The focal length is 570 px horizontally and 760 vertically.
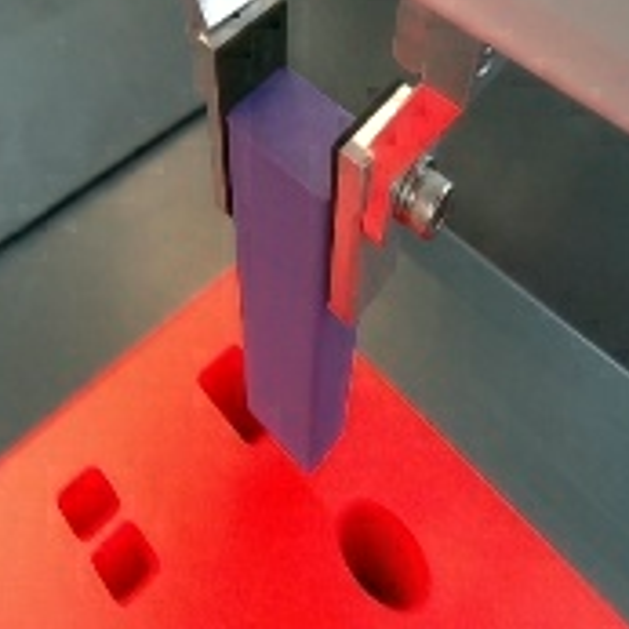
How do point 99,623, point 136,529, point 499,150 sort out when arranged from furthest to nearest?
point 499,150 → point 136,529 → point 99,623

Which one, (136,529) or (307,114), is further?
(136,529)

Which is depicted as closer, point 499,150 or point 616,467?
point 616,467

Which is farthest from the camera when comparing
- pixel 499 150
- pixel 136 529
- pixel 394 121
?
pixel 499 150

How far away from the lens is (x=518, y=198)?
0.342 m

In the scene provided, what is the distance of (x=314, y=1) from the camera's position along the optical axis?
0.386 metres

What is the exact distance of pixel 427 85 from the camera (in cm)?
11.1

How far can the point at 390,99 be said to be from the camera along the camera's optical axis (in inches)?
4.53

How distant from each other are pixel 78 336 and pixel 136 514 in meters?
0.128

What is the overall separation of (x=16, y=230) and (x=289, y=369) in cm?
24.5

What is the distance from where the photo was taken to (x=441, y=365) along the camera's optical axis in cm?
31.9

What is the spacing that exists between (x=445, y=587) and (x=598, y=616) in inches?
2.11

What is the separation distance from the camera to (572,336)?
1.115ft

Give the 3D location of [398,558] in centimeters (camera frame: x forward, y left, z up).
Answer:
(22.1, -3.3, -7.2)

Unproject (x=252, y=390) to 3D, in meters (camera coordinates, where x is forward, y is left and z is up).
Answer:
(0.198, 0.022, -0.020)

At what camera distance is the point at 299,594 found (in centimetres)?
19.5

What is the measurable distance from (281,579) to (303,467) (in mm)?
31

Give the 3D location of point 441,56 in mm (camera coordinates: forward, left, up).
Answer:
(104, -22, 34)

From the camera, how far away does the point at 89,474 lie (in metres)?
0.213

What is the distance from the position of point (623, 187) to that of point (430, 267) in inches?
4.16

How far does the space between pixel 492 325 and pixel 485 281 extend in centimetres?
2.7

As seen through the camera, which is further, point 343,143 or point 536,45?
point 343,143

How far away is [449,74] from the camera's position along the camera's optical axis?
105 millimetres
